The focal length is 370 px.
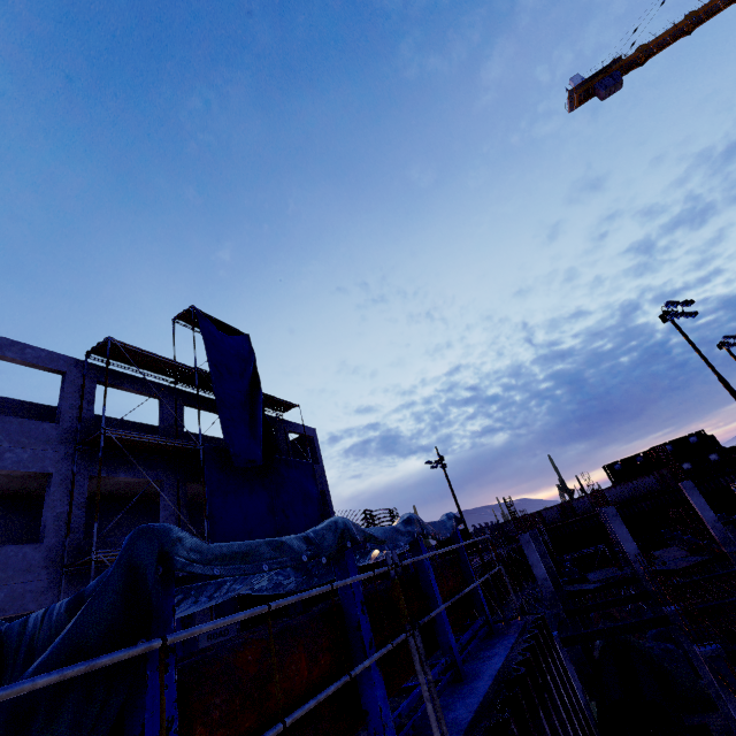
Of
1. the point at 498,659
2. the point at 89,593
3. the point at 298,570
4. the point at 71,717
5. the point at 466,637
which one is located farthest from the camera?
the point at 298,570

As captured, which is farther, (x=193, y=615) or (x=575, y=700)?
(x=575, y=700)

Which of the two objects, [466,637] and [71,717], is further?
[466,637]

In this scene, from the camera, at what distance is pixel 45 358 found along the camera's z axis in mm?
13789

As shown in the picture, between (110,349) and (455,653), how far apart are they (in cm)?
1647

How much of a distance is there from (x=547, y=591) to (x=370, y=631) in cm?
2299

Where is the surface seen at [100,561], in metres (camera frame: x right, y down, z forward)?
(-8.60, 6.23, 11.84)

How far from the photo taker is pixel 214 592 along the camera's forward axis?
3561 millimetres

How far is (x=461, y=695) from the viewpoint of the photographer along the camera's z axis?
3785mm

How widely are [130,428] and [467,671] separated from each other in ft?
67.8

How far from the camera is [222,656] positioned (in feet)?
7.42

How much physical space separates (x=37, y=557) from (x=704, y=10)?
77.9 meters

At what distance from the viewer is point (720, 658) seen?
1032 cm

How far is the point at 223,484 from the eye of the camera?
52.4 feet

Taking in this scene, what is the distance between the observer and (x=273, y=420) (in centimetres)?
2408

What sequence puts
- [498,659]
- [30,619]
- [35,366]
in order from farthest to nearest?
[35,366], [498,659], [30,619]

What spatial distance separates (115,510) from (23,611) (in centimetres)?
732

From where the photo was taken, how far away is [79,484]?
42.2 feet

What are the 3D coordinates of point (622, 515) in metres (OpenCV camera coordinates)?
(30.22, 17.53, 43.66)

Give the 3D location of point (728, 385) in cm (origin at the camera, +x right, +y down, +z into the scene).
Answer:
(2288, 113, 2336)

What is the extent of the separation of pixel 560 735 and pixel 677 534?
41302mm

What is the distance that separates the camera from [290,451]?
79.2 ft
